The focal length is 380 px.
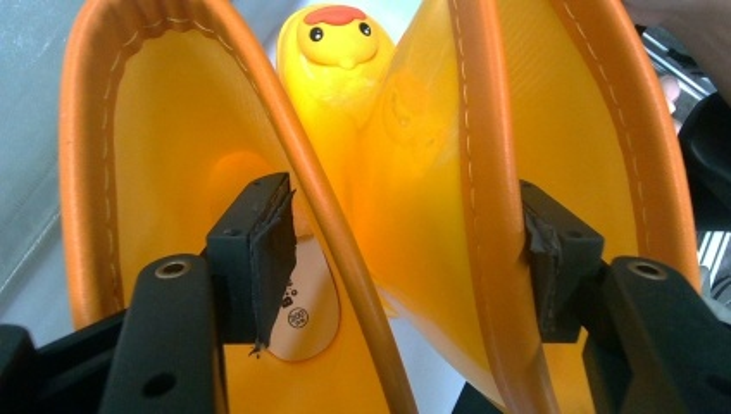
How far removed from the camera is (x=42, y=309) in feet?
0.725

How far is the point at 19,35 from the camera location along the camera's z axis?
0.230m

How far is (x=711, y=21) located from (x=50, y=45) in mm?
433

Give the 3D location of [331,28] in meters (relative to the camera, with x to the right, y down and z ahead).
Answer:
(-0.019, -0.102, 0.213)

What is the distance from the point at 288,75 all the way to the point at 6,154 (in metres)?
0.177

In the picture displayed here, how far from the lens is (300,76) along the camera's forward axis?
21.4cm

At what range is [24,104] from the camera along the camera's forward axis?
22.7cm

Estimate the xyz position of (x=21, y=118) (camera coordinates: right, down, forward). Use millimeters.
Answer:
(-209, -54, 226)

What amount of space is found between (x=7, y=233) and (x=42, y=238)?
0.018m

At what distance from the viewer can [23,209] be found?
0.727ft

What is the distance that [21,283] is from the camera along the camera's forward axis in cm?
21.9

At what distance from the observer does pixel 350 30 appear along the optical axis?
21.4 centimetres

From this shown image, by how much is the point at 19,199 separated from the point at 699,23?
1.504 feet

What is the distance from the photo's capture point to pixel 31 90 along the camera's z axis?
228mm

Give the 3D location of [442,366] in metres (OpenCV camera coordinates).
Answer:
(0.054, 0.113, 0.265)

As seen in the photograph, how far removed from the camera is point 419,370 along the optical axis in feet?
0.858
